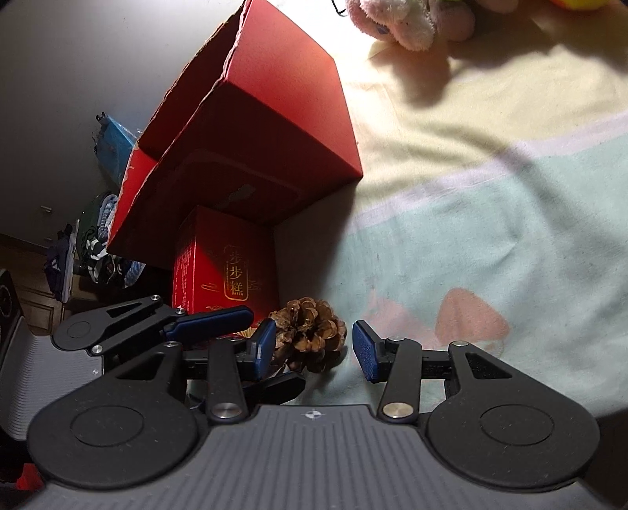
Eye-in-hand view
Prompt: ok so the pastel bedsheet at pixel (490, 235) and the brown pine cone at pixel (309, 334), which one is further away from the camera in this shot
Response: The brown pine cone is deeper.

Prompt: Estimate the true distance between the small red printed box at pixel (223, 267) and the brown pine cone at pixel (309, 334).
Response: Just about 0.089 metres.

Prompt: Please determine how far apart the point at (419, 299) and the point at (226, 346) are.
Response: roughly 0.116 metres

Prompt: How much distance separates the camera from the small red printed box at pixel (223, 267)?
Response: I'd estimate 0.222 metres.

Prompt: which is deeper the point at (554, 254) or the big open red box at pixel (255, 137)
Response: The big open red box at pixel (255, 137) is the more distant one.

